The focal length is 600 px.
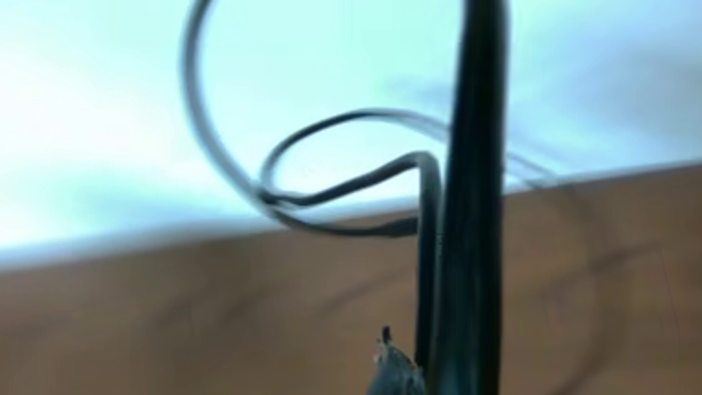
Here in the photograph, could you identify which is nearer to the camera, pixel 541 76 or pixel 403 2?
pixel 403 2

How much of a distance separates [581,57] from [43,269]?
0.715 m

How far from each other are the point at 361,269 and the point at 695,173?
30.5 centimetres

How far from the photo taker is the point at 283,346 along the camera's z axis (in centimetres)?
57.2

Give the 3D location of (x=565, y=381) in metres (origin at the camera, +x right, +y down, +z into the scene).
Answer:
(0.161, 0.138, 0.433)

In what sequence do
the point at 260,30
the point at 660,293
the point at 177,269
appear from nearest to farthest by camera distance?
the point at 260,30
the point at 660,293
the point at 177,269

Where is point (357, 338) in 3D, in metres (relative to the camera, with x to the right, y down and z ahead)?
(0.008, 0.126, 0.537)

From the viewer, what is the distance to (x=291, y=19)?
0.374m

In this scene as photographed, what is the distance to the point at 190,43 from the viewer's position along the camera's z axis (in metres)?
0.405

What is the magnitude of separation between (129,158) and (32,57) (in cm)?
13.1

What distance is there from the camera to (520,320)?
472 mm

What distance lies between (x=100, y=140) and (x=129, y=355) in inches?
10.04

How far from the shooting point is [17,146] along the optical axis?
552mm

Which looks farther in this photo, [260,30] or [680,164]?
[680,164]

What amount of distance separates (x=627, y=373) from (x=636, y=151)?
0.565 feet

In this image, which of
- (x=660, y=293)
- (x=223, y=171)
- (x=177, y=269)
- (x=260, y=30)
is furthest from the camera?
(x=177, y=269)

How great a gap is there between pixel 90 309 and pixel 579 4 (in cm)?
63.0

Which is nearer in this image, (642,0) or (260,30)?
(642,0)

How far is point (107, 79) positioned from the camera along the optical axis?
1.481ft

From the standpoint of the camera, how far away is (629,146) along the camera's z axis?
44.7 centimetres

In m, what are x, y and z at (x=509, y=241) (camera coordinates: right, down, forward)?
(0.139, 0.038, 0.508)

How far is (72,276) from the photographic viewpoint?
770 mm

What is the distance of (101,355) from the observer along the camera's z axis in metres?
0.681
